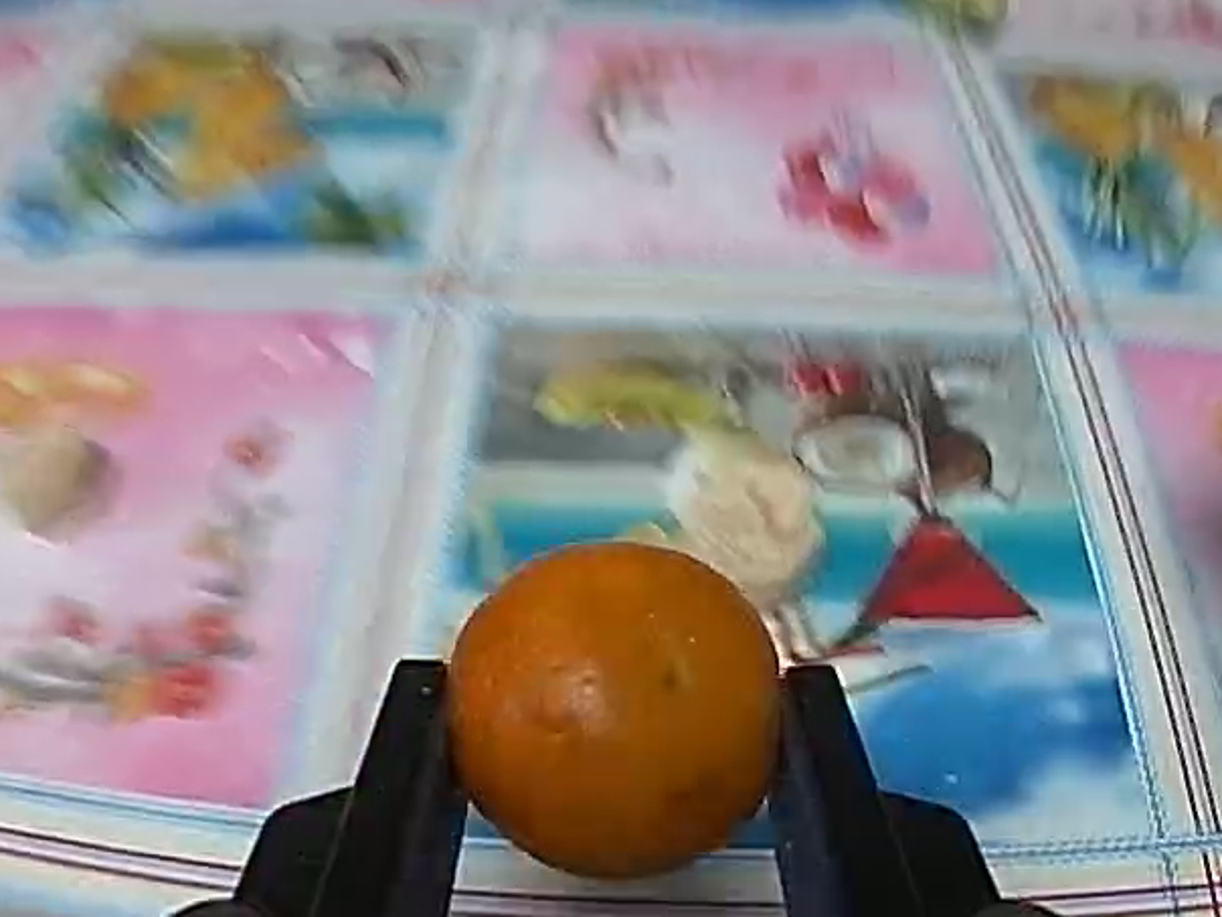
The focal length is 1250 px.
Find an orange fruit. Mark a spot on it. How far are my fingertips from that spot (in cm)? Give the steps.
Where the fingertips would meet: at (614, 701), depth ~ 13.1 cm
Orange fruit: at (612, 683), depth ~ 10.8 cm
Ahead = object depth - fingertip depth = 10.8 - 13.1 = -2.3 cm
Right of the fingertips ~ 0.0 cm
Down from the fingertips ~ -0.8 cm
Distance = sqrt(ahead**2 + right**2 + down**2) = sqrt((-2.3)**2 + 0.0**2 + (-0.8)**2) = 2.4 cm
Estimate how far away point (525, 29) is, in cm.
38.9
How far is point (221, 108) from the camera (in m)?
0.350
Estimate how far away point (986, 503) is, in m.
0.240
